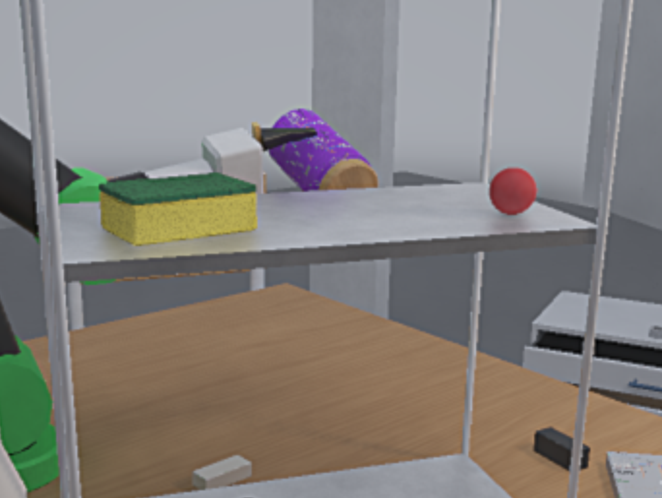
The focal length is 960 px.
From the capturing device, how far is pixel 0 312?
960mm

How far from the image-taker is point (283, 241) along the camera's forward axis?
72.5cm

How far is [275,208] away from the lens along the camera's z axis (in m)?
0.840

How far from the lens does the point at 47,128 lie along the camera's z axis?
62.6cm

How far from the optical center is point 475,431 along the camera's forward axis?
1.137m

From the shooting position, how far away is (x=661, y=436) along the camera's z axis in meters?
1.131

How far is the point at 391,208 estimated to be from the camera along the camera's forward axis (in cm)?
84.7
